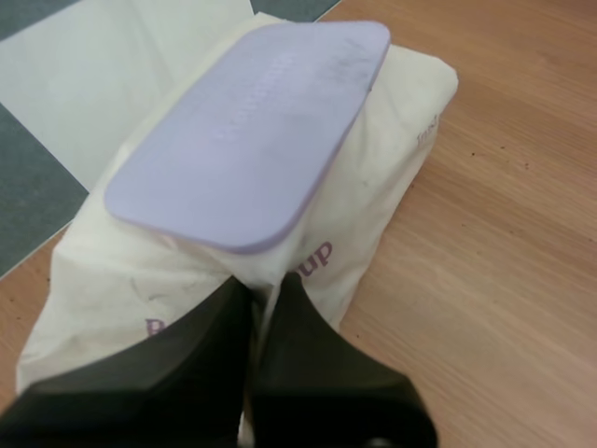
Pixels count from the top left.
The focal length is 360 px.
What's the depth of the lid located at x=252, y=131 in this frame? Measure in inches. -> 4.9 in
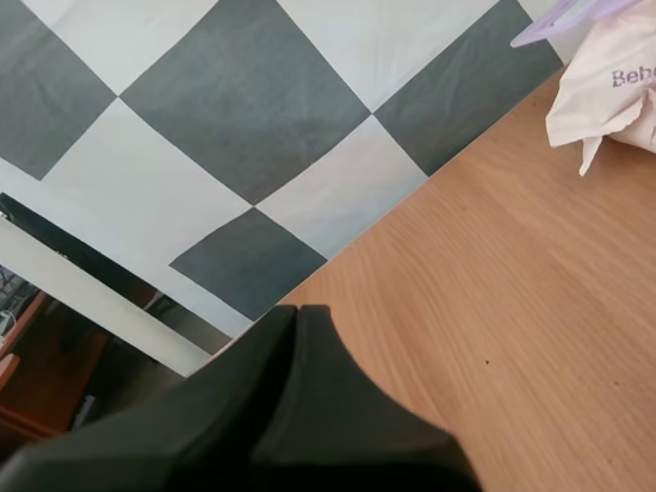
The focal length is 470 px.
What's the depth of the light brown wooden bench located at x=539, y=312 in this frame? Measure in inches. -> 10.0 in
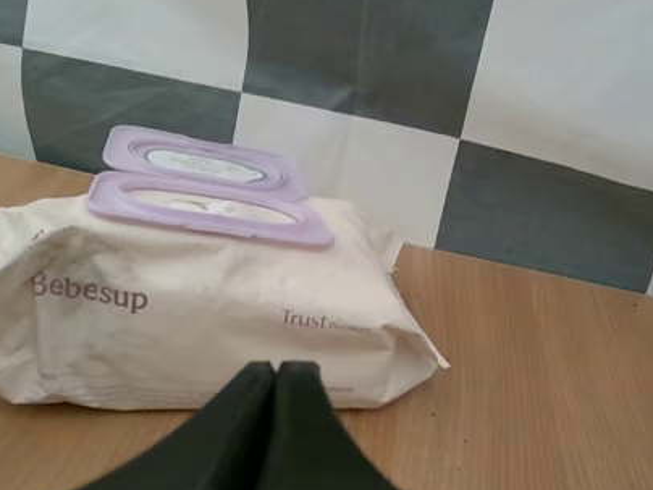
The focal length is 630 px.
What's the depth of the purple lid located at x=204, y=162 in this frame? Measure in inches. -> 13.3 in
